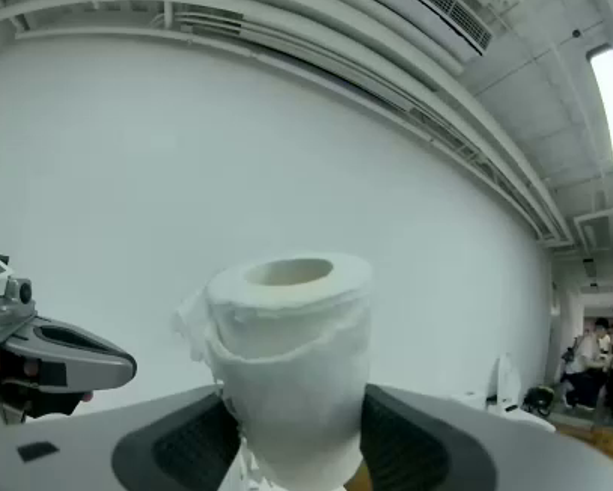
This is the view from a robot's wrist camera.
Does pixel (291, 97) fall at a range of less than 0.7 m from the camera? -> no
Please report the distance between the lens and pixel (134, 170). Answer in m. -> The camera is 0.88 m from pixel (134, 170).
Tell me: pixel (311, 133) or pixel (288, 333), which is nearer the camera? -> Pixel (288, 333) is closer.
